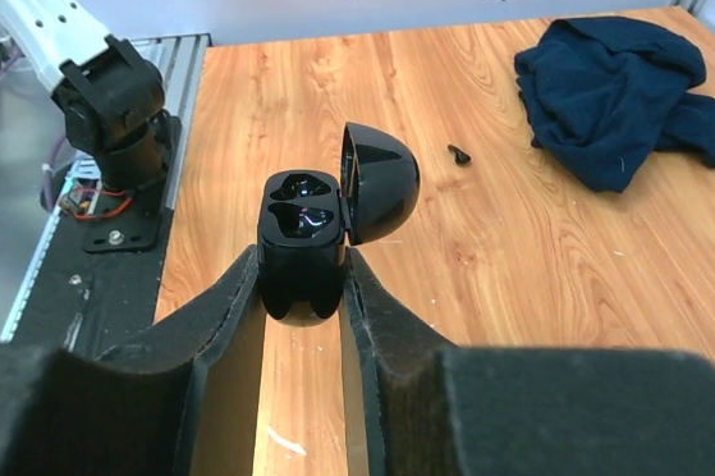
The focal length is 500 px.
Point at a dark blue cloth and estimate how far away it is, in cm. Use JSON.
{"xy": [604, 82], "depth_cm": 52.6}
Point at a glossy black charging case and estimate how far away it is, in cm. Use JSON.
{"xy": [308, 213], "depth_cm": 12.4}
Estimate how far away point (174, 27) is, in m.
0.74
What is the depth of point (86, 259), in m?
0.46
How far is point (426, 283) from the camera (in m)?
0.43
